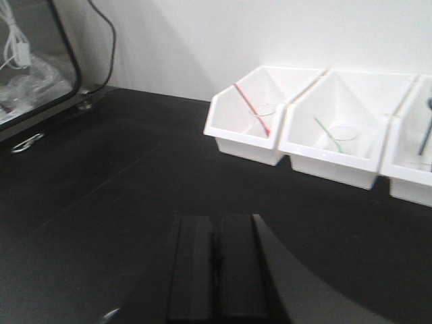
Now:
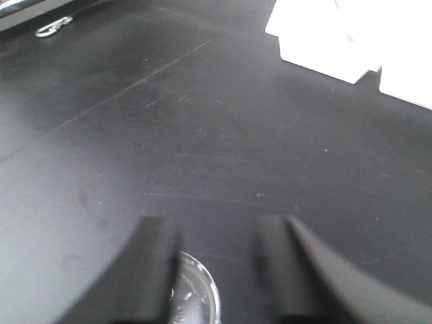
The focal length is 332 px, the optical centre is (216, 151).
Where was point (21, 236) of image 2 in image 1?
out of view
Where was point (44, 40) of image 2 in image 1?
[19, 155]
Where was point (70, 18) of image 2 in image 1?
[42, 134]
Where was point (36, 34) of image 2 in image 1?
[12, 150]
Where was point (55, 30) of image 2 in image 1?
[28, 146]
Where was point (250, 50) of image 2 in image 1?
[196, 147]
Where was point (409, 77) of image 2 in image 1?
[306, 158]
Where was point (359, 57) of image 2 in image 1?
[271, 147]
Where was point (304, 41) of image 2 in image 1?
[232, 138]
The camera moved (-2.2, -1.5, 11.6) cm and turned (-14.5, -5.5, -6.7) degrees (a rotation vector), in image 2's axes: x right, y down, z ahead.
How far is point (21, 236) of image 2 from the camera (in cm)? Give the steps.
Match in image 1: out of view, so can't triangulate
Estimated depth ≈ 34.9 cm
